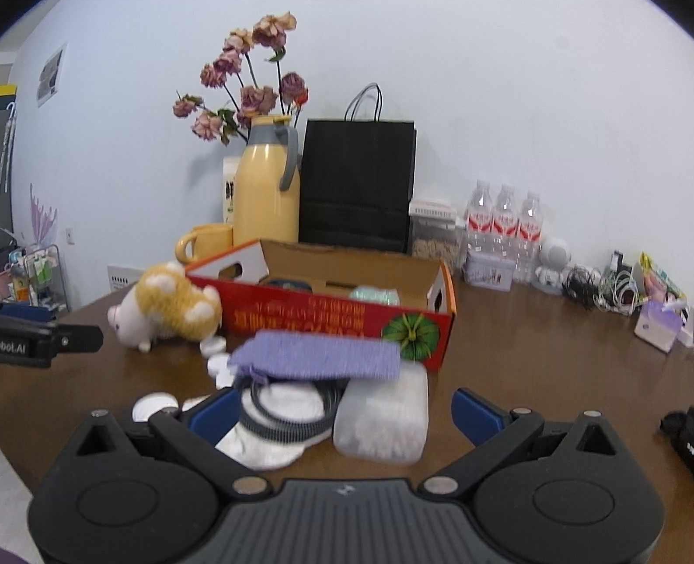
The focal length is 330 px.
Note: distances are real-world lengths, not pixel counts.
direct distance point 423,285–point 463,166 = 37.6 cm
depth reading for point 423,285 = 52.7 cm
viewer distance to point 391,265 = 53.1 cm
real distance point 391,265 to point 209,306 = 30.7 cm
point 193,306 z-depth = 31.0 cm
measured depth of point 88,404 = 21.7 cm
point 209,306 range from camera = 31.9 cm
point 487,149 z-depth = 68.7 cm
